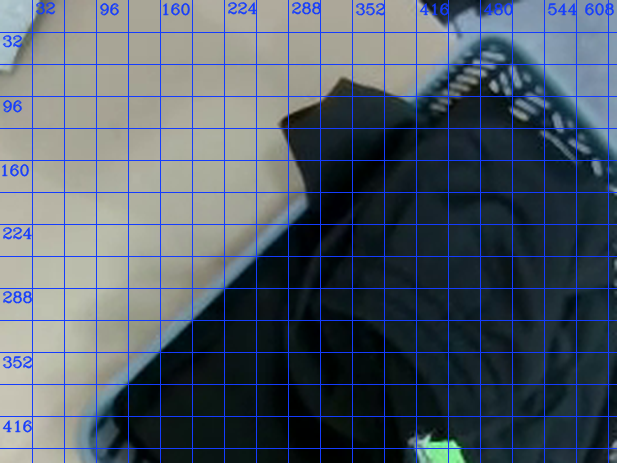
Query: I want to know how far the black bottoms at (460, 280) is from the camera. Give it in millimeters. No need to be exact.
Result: 365
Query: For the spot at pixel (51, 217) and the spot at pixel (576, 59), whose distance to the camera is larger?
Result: spot at pixel (576, 59)
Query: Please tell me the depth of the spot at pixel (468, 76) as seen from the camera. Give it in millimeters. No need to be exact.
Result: 443
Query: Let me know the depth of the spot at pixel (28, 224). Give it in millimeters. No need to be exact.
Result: 487
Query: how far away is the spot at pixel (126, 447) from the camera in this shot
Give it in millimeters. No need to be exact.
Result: 394
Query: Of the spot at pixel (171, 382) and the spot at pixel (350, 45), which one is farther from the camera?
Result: spot at pixel (350, 45)
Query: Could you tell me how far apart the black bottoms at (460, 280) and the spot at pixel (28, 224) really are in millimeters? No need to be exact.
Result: 264
